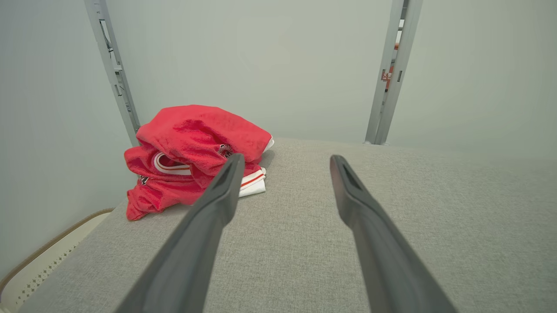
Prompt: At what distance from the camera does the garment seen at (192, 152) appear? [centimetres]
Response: 26.8 centimetres

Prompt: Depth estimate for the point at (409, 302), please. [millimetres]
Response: 48 millimetres

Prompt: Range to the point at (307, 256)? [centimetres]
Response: 24.5 centimetres

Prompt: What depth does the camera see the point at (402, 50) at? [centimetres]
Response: 64.0 centimetres

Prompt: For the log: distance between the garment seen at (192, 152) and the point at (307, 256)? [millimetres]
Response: 188 millimetres

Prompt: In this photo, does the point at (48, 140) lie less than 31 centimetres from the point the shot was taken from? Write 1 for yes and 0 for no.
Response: 0

